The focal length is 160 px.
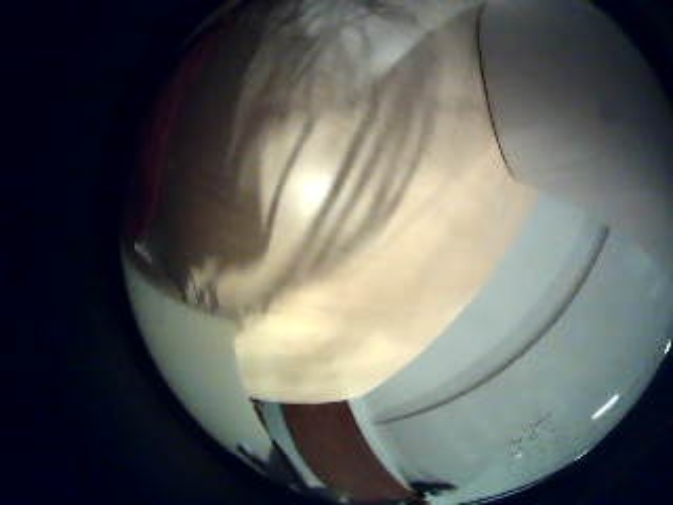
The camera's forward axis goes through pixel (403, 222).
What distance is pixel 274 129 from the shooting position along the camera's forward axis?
0.036 m

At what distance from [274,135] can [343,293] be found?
79mm

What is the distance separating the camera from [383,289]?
91 mm

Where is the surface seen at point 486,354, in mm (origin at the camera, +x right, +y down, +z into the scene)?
(326, 518, 452)

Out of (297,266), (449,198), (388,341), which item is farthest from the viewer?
(388,341)

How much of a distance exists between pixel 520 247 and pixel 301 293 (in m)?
0.646

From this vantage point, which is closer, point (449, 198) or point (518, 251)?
point (449, 198)

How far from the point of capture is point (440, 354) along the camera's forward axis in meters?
0.595

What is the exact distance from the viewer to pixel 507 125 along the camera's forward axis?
0.064m

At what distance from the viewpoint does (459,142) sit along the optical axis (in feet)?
0.230

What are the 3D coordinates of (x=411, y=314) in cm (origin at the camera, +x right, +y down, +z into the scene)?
(0.6, 7.7, 12.1)

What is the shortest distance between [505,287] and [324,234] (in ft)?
2.116

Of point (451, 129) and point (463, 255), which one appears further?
point (463, 255)

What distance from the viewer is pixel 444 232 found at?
0.305 feet

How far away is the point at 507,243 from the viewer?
151mm

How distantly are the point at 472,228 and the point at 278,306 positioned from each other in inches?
5.04

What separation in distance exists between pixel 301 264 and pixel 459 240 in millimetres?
94

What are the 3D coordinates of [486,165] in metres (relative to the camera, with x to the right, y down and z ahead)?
(0.050, -0.035, 0.085)

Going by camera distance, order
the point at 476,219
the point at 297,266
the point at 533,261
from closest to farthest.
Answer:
the point at 297,266 < the point at 476,219 < the point at 533,261

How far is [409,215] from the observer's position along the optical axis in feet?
0.247

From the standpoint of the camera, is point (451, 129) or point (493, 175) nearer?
point (451, 129)

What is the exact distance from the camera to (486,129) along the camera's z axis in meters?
0.074
